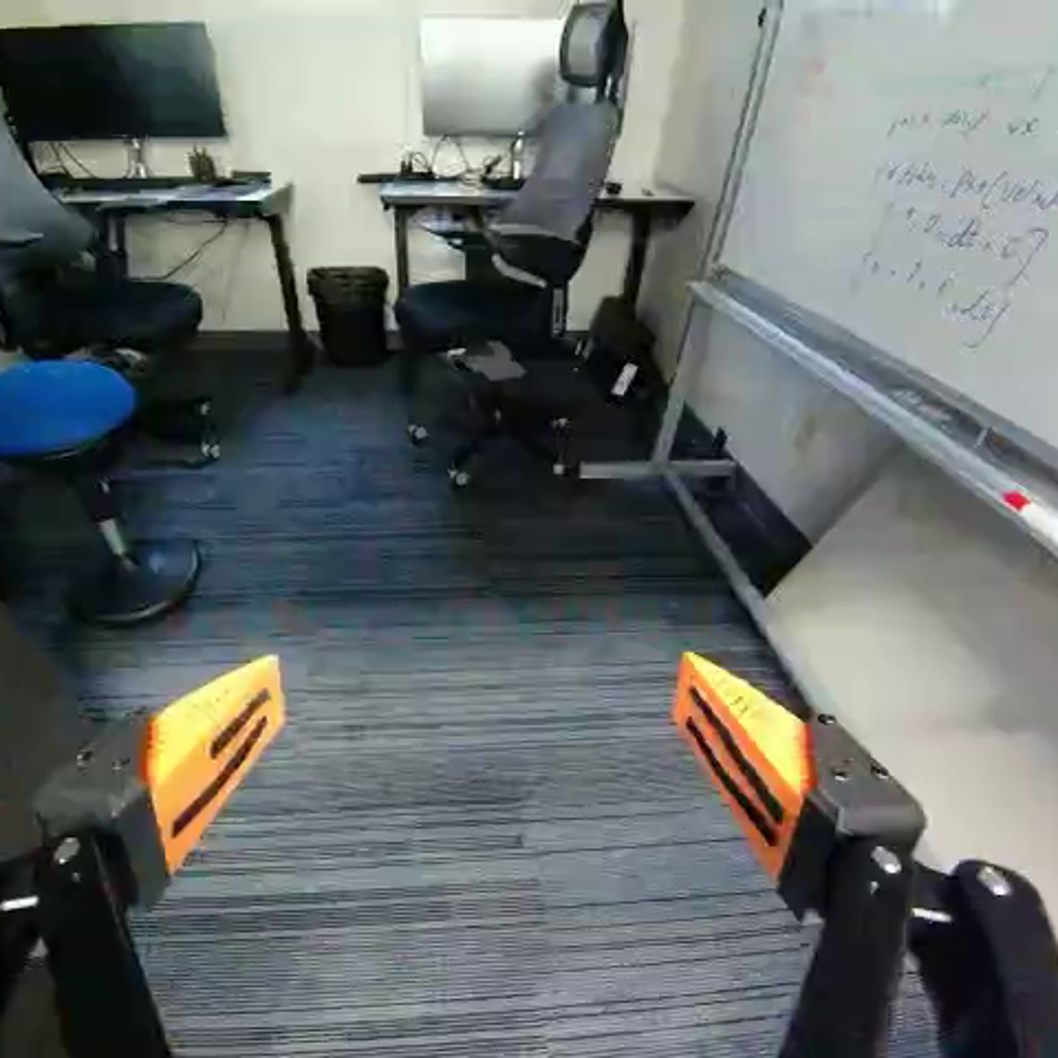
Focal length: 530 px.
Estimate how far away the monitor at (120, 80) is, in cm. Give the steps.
True size ≈ 83.6 cm
Endpoints: (1, 83), (215, 79)
Size in pixels = √((215 - 1)² + (83 - 79)²) = 214 px
Distance from the camera = focal length × true size / size in pixels = 530 × 83.6 / 214 = 207.0 cm
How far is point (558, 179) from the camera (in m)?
1.574
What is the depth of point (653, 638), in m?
1.338
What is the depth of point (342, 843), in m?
0.955
